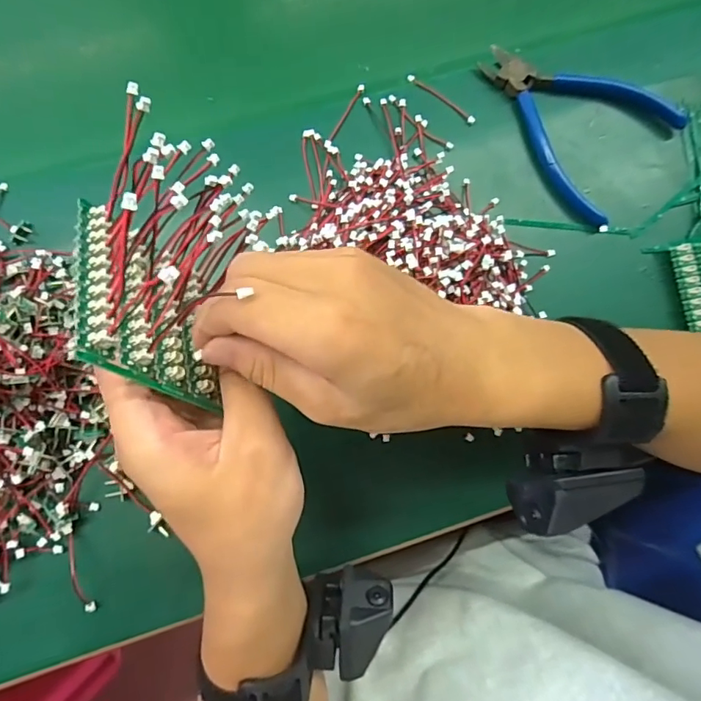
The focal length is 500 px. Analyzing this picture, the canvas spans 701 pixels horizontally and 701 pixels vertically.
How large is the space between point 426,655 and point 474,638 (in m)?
0.04

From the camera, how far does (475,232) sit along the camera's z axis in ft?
1.01

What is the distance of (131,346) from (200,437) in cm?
4.6

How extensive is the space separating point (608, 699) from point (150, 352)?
275 mm

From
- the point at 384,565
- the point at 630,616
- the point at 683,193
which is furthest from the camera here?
the point at 384,565

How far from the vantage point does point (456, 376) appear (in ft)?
0.65

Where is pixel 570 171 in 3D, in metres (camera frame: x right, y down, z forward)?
(0.157, -0.128, 0.345)

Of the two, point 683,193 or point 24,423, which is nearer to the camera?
point 24,423

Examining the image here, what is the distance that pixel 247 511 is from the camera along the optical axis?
0.659 ft

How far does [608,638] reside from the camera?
1.043ft

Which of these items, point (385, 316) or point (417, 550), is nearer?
point (385, 316)

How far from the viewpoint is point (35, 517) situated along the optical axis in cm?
29.9

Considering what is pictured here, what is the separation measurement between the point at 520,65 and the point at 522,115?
0.112 ft

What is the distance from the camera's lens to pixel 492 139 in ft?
1.14

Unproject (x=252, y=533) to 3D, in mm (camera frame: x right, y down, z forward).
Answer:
(-39, 73, 203)

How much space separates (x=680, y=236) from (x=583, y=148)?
93mm

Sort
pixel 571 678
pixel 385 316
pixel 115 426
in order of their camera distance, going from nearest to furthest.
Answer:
pixel 385 316 < pixel 115 426 < pixel 571 678

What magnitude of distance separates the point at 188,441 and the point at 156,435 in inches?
0.48

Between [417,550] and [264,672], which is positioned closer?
[264,672]

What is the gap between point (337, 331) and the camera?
0.17 meters

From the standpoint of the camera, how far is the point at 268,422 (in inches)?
8.23

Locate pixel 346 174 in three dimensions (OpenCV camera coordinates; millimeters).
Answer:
(-3, -121, 334)

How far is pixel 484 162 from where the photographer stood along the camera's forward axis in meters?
0.35
